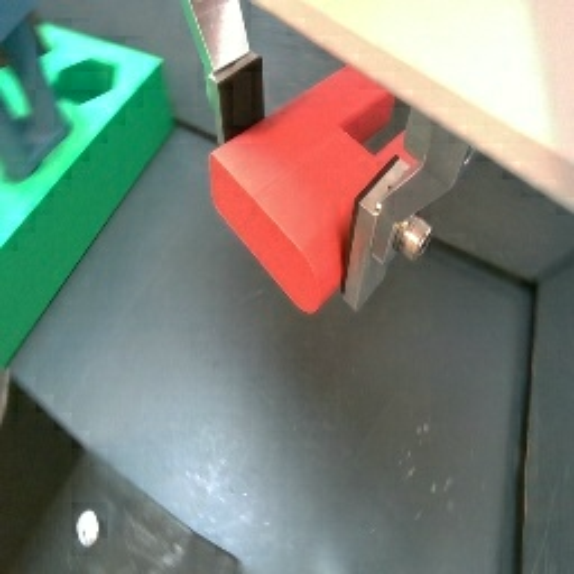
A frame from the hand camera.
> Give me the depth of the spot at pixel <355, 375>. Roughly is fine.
It's 22cm away.
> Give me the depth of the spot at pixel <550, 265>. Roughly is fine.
It's 24cm away.
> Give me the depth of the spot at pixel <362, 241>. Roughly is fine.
It's 12cm away.
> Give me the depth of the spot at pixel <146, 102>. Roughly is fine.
It's 29cm away.
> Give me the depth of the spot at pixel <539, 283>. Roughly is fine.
It's 24cm away.
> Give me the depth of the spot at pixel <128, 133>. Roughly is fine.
It's 28cm away.
